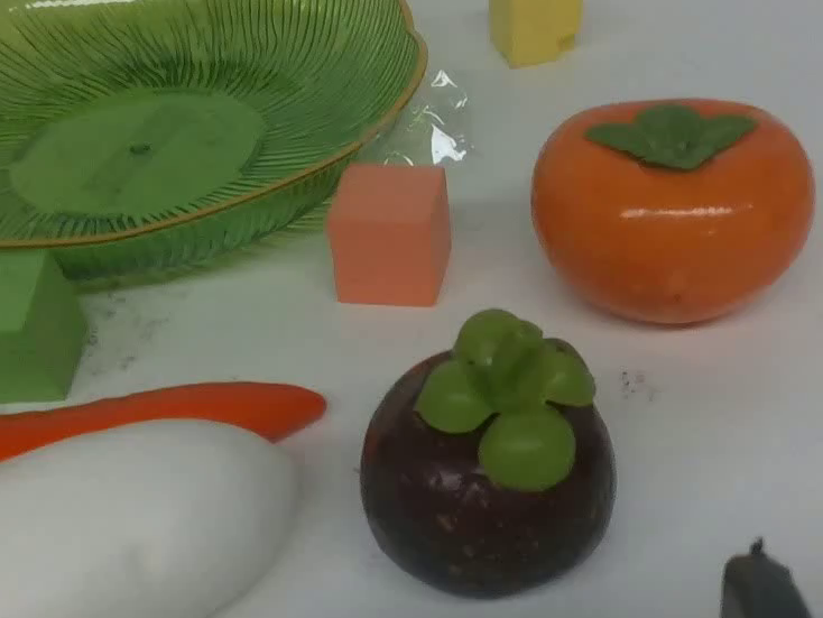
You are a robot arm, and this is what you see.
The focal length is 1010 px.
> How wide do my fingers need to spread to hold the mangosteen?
0.064 m
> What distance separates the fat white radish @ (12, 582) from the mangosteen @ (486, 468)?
0.101 m
